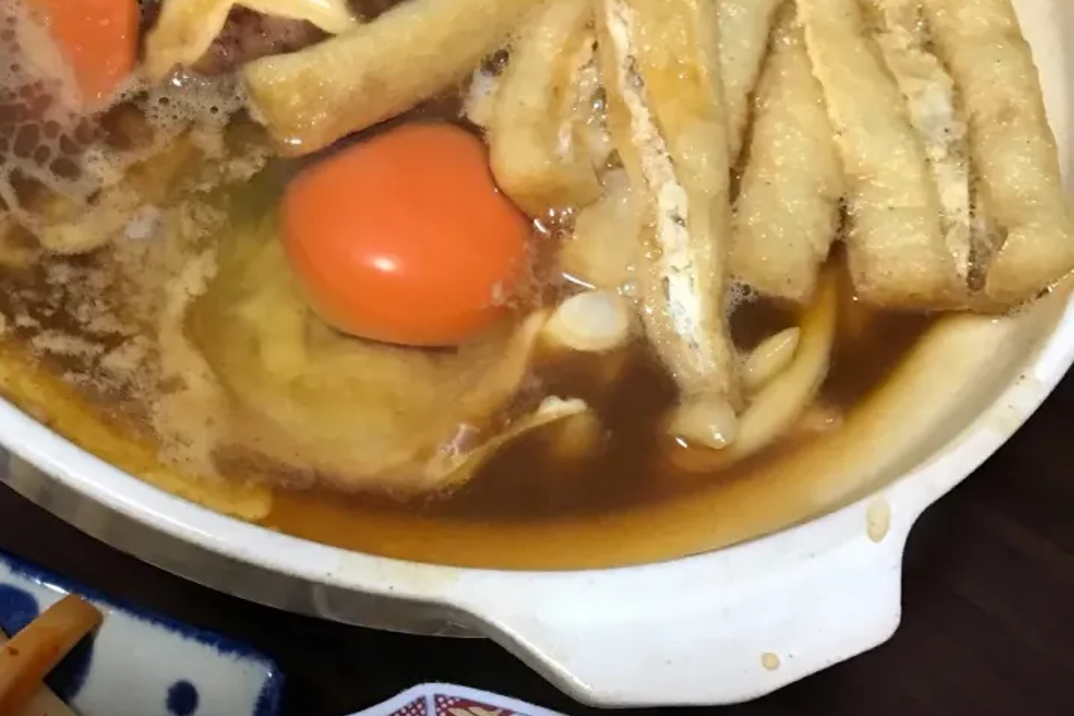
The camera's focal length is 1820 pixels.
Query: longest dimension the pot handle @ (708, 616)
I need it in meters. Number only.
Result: 0.060
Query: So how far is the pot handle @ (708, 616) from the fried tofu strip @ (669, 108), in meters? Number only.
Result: 0.080
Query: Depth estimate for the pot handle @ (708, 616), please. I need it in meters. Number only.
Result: 0.270
